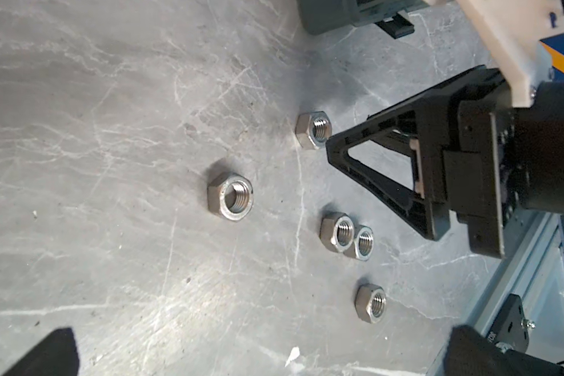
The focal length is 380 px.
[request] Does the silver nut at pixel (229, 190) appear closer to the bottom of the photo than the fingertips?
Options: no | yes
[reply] no
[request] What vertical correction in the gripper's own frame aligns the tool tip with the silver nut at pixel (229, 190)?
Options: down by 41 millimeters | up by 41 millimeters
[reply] down by 41 millimeters
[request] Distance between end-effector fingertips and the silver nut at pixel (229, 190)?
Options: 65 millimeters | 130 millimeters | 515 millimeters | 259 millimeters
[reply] 130 millimeters
